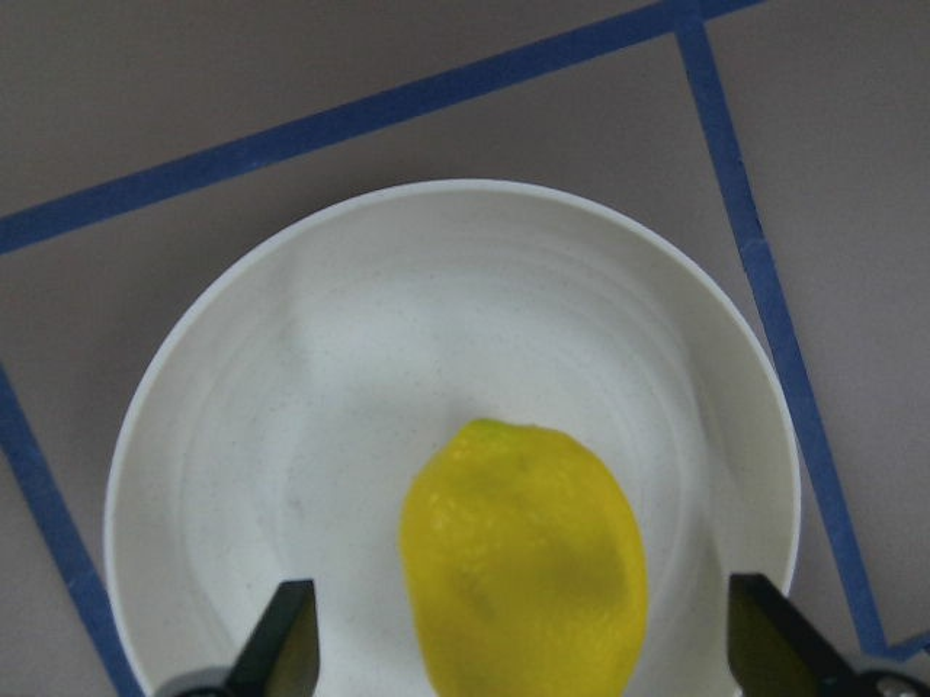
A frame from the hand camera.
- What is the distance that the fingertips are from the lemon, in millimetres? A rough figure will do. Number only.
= 11
